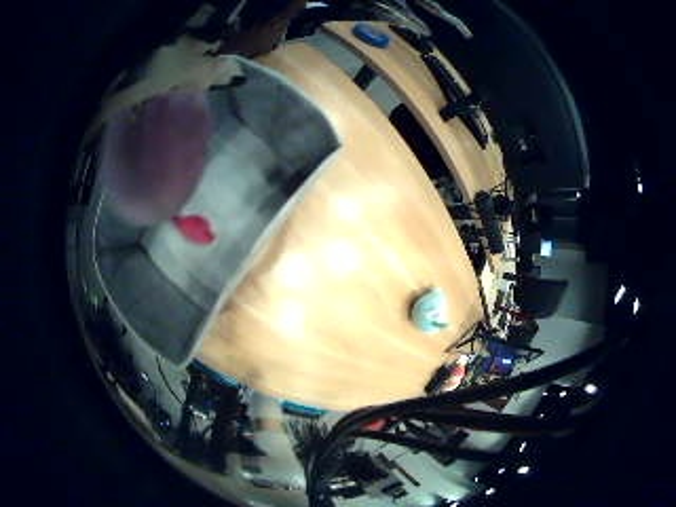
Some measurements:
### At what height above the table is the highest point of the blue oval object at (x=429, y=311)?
roughly 11.1 cm

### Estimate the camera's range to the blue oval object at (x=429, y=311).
roughly 34.6 cm

